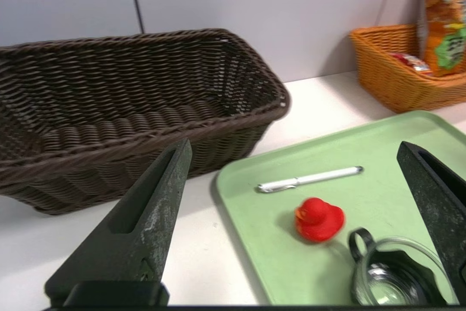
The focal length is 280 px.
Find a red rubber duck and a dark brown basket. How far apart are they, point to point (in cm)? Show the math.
Red rubber duck: pixel (319, 216), depth ~ 26.6 cm
Dark brown basket: pixel (102, 98), depth ~ 35.6 cm
Difference in the image plane ~ 29.5 cm
Depth difference = 35.6 - 26.6 = 9.0 cm
Distance = sqrt(difference in the image plane**2 + depth difference**2) = sqrt(29.5**2 + 9.0**2) = 30.8 cm
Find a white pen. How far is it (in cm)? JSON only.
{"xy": [275, 186], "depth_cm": 32.3}
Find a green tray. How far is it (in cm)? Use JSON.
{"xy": [303, 270], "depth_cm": 26.2}
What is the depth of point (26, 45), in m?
0.300
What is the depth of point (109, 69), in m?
0.341
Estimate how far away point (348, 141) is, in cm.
40.2
